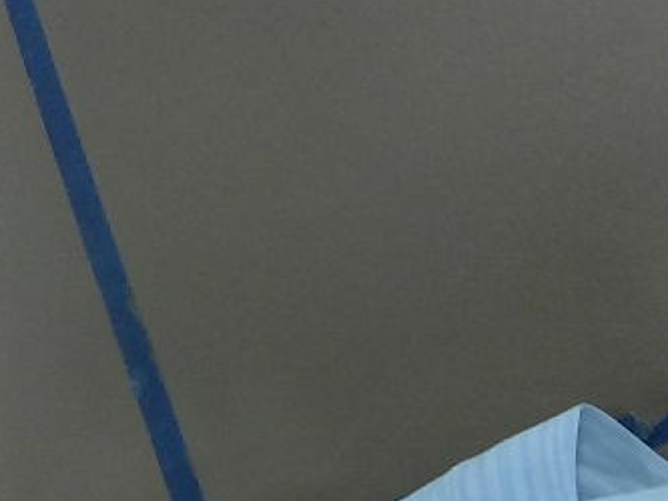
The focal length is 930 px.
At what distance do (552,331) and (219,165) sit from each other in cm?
10.8

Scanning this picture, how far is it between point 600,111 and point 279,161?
91 mm

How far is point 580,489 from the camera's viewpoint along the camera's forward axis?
0.733 ft

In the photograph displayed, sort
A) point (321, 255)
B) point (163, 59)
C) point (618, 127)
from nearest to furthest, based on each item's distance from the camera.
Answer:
point (618, 127), point (321, 255), point (163, 59)

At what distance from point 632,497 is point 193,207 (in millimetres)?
147

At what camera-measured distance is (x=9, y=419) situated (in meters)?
0.291

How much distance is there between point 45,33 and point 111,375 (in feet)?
0.363

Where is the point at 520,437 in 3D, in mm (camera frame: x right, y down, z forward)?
(47, 47, 231)

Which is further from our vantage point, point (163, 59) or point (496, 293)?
point (163, 59)

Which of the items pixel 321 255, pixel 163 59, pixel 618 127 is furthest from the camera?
pixel 163 59

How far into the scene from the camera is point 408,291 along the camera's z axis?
254 mm

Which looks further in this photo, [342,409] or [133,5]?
[133,5]

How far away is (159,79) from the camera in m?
0.284

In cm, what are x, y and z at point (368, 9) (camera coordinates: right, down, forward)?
(1.0, -6.9, 26.4)

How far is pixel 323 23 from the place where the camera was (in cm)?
26.8

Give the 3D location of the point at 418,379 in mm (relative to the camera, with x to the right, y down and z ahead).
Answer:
(23, 35, 251)

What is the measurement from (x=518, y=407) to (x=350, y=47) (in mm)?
111

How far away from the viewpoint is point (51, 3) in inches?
11.69

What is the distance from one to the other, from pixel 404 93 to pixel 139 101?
0.083m

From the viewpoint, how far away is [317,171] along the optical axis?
0.871 ft

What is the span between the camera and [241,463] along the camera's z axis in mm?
265

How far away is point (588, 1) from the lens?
24.4 cm

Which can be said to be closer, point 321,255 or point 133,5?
point 321,255
